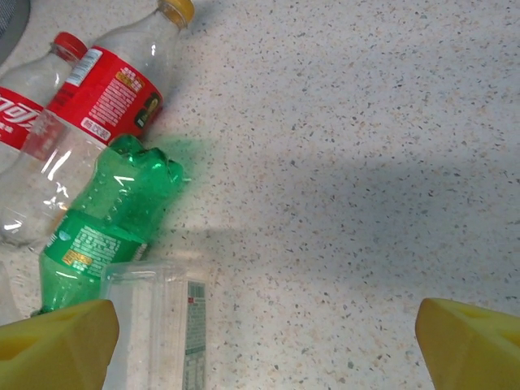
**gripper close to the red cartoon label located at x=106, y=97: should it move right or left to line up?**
left

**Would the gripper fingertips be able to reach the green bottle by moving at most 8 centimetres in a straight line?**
no

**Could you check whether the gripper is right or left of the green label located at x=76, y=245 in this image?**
right

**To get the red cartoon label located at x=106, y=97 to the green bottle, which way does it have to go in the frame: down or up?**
down

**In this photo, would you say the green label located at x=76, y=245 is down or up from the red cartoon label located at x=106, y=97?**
down

